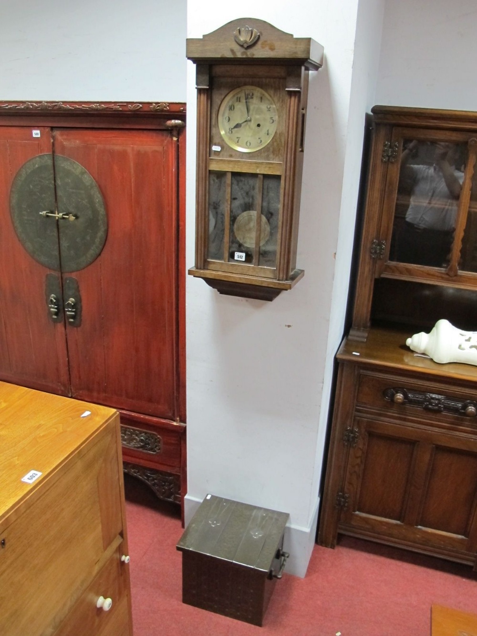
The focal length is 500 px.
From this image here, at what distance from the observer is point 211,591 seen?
173 centimetres

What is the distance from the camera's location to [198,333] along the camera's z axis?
1.75m

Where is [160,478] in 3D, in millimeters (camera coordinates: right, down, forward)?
(-323, 670, 2086)

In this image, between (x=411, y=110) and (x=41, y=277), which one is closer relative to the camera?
(x=411, y=110)

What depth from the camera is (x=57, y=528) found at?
1001mm

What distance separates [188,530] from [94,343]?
805mm

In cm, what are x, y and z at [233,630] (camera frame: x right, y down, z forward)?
(-2, 105, 169)

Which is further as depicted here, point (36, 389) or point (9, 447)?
point (36, 389)

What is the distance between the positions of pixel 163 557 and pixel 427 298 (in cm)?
148

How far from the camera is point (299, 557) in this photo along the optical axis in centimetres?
188

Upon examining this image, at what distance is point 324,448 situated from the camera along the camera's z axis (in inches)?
75.7

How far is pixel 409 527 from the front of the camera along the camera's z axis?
1910mm

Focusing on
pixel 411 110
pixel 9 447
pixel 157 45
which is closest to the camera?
pixel 9 447

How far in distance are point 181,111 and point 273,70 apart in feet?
1.43

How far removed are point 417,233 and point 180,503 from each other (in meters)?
1.43

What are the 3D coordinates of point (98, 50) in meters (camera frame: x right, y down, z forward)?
(-0.57, -1.09, 2.04)

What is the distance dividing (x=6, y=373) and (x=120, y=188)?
1.02m

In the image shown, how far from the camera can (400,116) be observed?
5.49 feet

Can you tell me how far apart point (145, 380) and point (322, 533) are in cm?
95

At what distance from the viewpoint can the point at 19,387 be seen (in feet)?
4.09

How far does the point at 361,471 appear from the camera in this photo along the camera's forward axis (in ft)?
6.25

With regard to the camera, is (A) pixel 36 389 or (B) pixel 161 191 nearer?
(B) pixel 161 191

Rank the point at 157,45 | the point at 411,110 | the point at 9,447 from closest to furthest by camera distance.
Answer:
the point at 9,447, the point at 411,110, the point at 157,45
